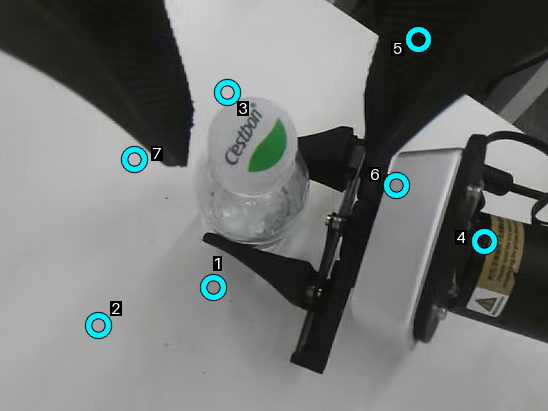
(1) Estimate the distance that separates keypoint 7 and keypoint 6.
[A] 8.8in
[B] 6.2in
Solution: A
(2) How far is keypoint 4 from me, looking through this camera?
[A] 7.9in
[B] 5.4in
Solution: A
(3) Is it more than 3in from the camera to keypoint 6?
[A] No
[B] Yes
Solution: B
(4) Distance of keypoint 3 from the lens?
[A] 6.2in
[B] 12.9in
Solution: B
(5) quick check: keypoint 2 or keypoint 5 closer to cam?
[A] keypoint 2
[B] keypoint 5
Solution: B
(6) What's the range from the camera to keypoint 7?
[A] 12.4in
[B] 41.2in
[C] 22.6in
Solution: A
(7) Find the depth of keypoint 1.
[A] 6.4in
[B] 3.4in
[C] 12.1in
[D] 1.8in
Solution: C
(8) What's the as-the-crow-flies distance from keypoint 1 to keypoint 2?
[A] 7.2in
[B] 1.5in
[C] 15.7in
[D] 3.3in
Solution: D
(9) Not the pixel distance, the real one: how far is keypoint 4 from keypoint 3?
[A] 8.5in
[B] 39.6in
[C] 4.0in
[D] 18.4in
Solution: A
